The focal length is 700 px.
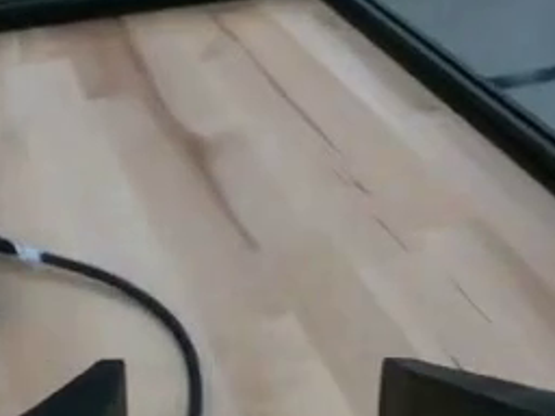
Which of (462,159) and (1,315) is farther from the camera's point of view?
(462,159)

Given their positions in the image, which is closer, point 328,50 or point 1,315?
point 1,315

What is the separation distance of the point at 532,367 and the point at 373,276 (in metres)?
0.08

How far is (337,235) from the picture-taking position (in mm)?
381

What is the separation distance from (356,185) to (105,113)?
170mm

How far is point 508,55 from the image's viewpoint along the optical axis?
2255mm

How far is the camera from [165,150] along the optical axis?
1.408 ft

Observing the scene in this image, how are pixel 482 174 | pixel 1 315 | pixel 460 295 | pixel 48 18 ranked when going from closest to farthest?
pixel 1 315, pixel 460 295, pixel 482 174, pixel 48 18

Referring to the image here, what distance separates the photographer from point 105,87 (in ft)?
1.58

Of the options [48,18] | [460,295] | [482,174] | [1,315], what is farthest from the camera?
[48,18]

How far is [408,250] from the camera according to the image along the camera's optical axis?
0.38 meters

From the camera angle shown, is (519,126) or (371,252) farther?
(519,126)

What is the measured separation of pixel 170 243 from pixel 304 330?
0.286 feet

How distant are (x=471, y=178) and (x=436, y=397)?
0.36 m

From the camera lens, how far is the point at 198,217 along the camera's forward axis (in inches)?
15.02

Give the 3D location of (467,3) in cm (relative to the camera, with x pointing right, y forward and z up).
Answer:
(62.8, 253.8, 68.6)

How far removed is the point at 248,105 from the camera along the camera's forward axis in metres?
0.48

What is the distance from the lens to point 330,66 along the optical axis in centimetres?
53.0

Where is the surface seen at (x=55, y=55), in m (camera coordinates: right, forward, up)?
(-0.165, 0.512, 0.113)

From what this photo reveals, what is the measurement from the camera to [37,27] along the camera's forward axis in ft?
1.79

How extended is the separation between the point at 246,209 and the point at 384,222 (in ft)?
0.25

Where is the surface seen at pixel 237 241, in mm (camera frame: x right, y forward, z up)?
(-22, 368, -18)

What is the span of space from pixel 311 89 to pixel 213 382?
0.26 metres
